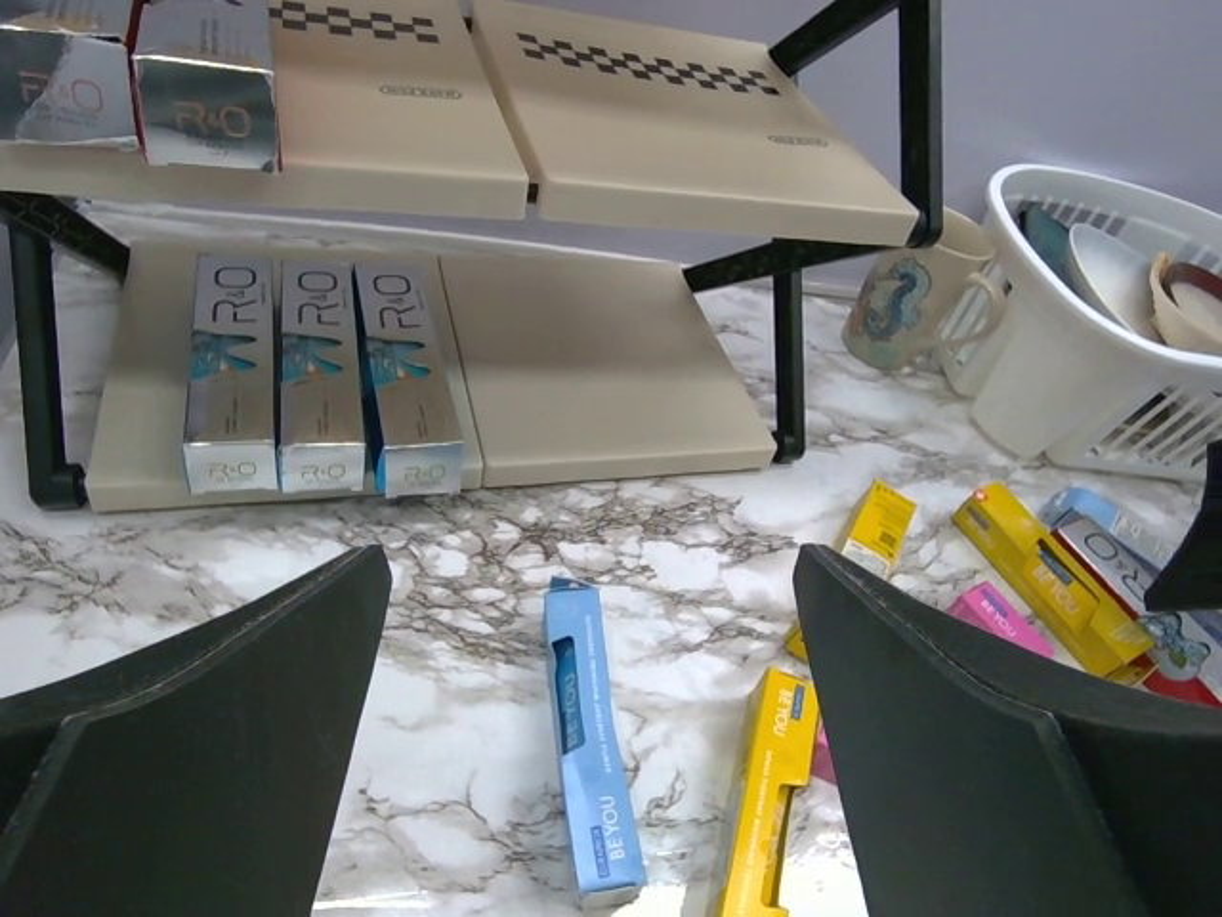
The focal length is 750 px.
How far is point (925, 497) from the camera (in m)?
0.631
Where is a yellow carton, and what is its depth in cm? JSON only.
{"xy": [1062, 593], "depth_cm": 55.6}
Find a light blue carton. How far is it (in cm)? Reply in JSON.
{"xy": [600, 820], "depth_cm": 35.7}
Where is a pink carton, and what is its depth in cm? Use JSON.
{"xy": [982, 606], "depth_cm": 51.3}
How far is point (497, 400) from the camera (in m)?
0.547
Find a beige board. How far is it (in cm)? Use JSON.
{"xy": [646, 125], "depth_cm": 43.6}
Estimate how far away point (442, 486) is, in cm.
47.1
